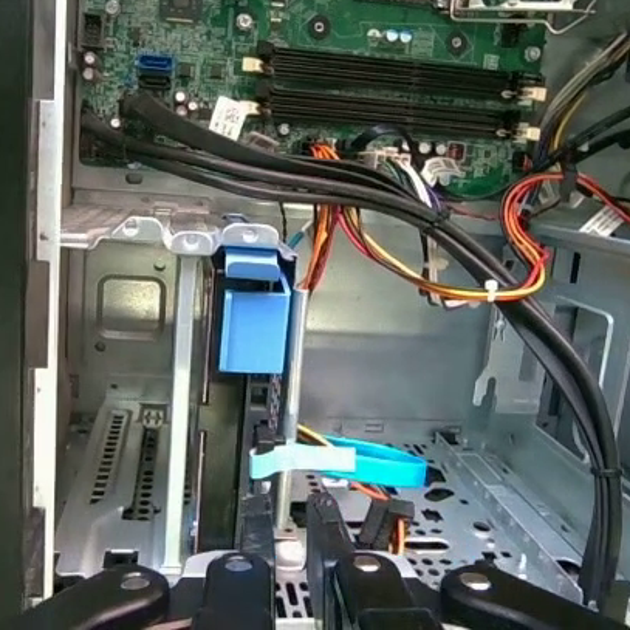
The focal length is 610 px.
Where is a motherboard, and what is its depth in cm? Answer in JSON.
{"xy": [280, 14], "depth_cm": 31.2}
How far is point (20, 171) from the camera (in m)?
0.16
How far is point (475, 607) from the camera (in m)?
0.10
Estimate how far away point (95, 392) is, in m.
0.35
